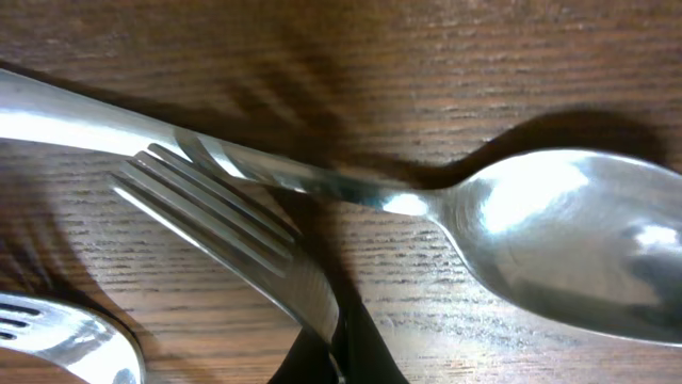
Depth reading at the spot at pixel 394,347?
Options: 18.8 centimetres | 35.1 centimetres | 10.1 centimetres | 65.4 centimetres
10.1 centimetres
In this picture, how far from the camera is the spot at pixel 250,41?
Options: 6.7 centimetres | 14.7 centimetres | 32.2 centimetres
6.7 centimetres
I need to know which is nearer the camera, the spot at pixel 85,120 or the spot at pixel 518,356.
Options: the spot at pixel 518,356 | the spot at pixel 85,120
the spot at pixel 85,120
Looking at this photo, what's the depth of the spot at pixel 419,204?
Options: 16.5 centimetres | 7.9 centimetres
7.9 centimetres
